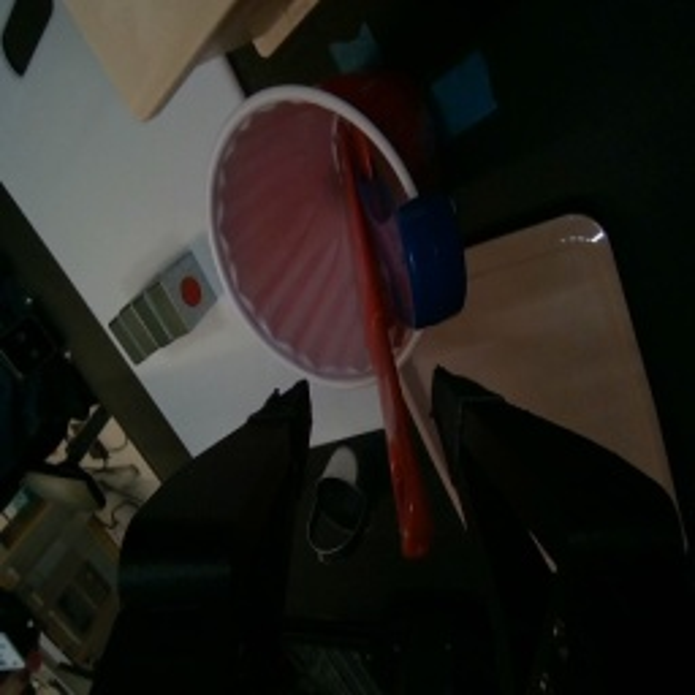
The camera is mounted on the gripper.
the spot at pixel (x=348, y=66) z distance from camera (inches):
9
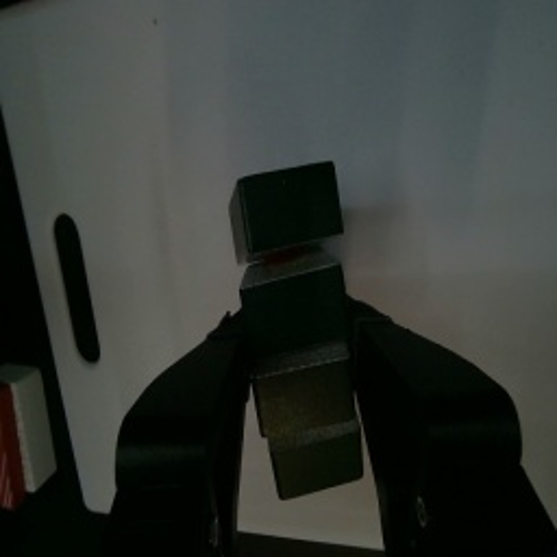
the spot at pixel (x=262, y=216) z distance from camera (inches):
4
